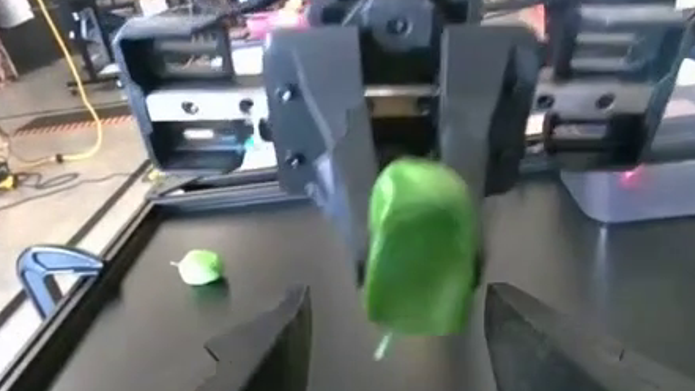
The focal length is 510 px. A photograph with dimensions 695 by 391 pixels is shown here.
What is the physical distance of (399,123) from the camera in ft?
0.566

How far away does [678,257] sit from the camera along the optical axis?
0.410 m

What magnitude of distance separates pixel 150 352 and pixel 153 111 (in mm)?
293

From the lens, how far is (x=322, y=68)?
0.144m

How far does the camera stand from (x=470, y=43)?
143 millimetres

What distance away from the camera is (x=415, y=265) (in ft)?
0.332

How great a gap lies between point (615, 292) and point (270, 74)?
34.6 centimetres

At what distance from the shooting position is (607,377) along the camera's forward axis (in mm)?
64

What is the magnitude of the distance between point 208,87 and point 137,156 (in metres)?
3.444

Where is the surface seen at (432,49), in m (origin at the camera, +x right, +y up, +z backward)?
(0.027, 0.046, -0.162)

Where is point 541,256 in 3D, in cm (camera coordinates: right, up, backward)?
(17.0, -5.3, -44.1)

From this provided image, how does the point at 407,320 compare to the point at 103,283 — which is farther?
the point at 103,283

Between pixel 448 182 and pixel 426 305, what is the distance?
0.026 m

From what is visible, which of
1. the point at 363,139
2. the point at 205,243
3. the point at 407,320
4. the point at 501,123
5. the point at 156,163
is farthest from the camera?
the point at 205,243

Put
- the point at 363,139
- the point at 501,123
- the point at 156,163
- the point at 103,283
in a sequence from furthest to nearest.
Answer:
the point at 103,283 → the point at 156,163 → the point at 501,123 → the point at 363,139

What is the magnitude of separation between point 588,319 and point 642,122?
0.234 m

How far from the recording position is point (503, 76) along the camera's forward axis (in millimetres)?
140

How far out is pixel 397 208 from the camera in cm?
9.8

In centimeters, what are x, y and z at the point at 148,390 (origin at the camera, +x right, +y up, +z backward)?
(-14.7, -14.4, -37.3)

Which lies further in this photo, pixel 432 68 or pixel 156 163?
pixel 156 163

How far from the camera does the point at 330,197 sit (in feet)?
0.452

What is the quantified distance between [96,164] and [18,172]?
22.14 inches

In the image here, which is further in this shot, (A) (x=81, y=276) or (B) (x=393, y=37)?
(A) (x=81, y=276)
